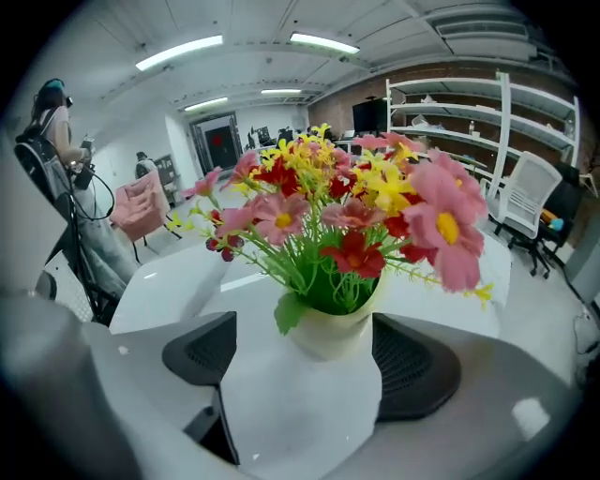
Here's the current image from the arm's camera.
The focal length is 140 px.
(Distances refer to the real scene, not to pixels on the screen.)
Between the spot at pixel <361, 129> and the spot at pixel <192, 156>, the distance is 5337 mm.
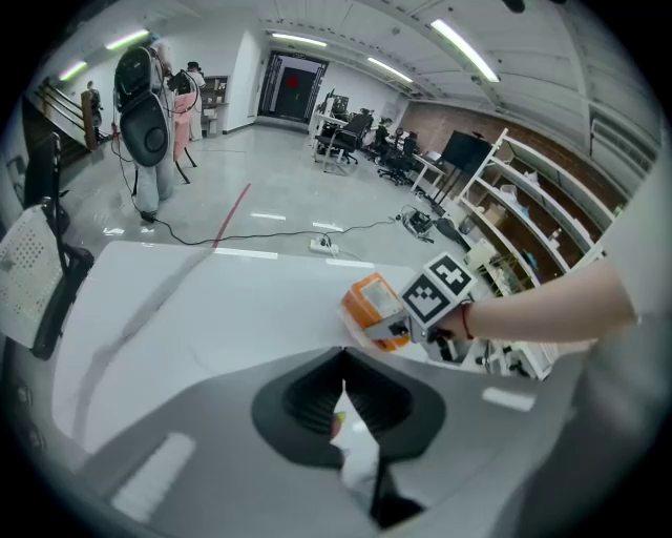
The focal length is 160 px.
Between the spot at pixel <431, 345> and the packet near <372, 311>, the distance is 119 mm.
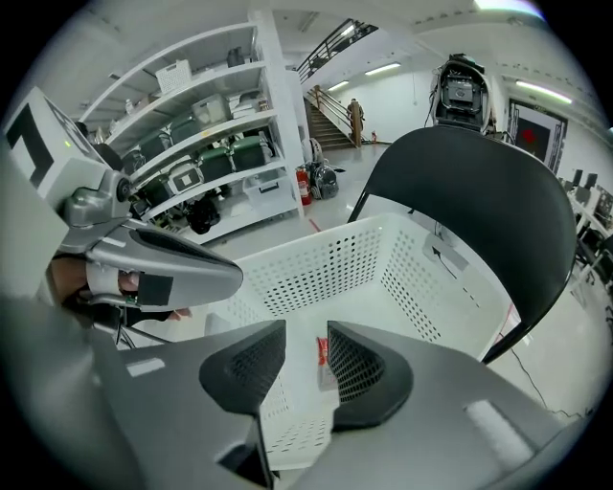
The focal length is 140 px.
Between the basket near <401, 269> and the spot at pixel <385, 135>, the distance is 5129 mm.
